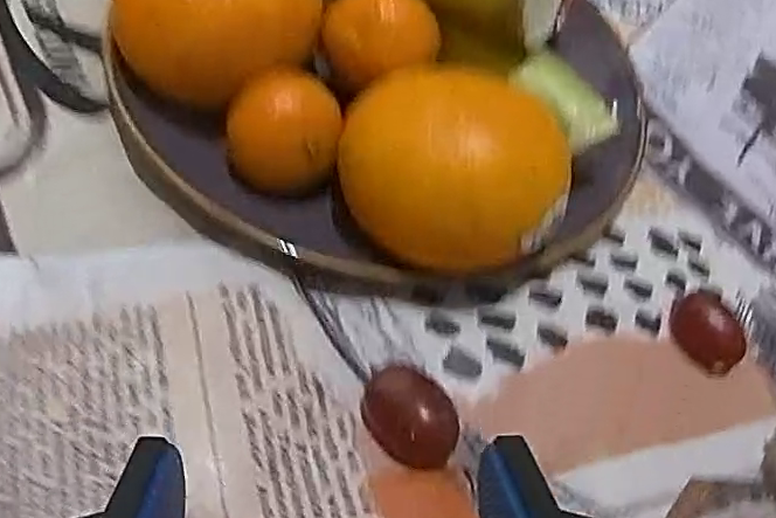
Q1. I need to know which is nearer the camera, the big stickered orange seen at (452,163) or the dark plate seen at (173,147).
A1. the big stickered orange

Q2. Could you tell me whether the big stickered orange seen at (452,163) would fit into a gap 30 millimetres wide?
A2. nope

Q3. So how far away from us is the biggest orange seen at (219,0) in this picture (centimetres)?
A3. approx. 18 centimetres

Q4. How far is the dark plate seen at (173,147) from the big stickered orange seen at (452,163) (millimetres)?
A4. approx. 82 millimetres

